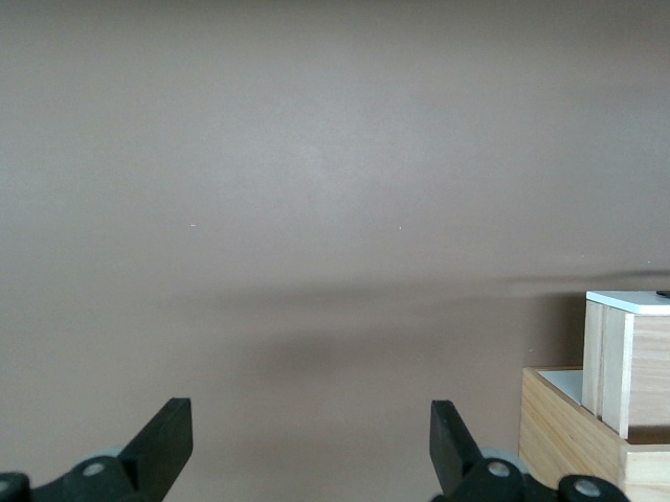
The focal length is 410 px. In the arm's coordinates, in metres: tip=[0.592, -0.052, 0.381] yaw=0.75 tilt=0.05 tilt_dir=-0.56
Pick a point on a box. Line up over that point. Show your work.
Box: pixel (571, 434)
Going straight down, the gripper lands at: (327, 262)
Error right in the image ≈ 0.275 m
Error up in the image ≈ -0.185 m
Image right, in the arm's axes = (cos(yaw), sin(yaw)) = (cos(0.75), sin(0.75)) = (0.732, 0.682)
Image up, in the arm's axes = (-sin(yaw), cos(yaw)) = (-0.682, 0.732)
Move = error right × image right + error up × image up = 0.275 × (0.732, 0.682) + (-0.185) × (-0.682, 0.732) = (0.327, 0.052) m
Goal = tip + move = (0.592, -0.052) + (0.327, 0.052) = (0.919, 0.000) m
Length of the move = √(0.327² + 0.052²) = 0.331 m
Lined up before the move (within 0.02 m)? 0.331 ≥ 0.02, so no
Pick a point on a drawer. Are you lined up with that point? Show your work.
Drawer: pixel (628, 356)
Going straight down, the gripper lands at: (327, 262)
Error right in the image ≈ 0.293 m
Error up in the image ≈ -0.071 m
Image right, in the arm's axes = (cos(yaw), sin(yaw)) = (cos(0.75), sin(0.75)) = (0.732, 0.682)
Image up, in the arm's axes = (-sin(yaw), cos(yaw)) = (-0.682, 0.732)
Move = error right × image right + error up × image up = 0.293 × (0.732, 0.682) + (-0.071) × (-0.682, 0.732) = (0.263, 0.148) m
Goal = tip + move = (0.592, -0.052) + (0.263, 0.148) = (0.855, 0.096) m
Length of the move = √(0.263² + 0.148²) = 0.302 m
Lined up (within 0.02 m)? 0.302 ≥ 0.02, so no
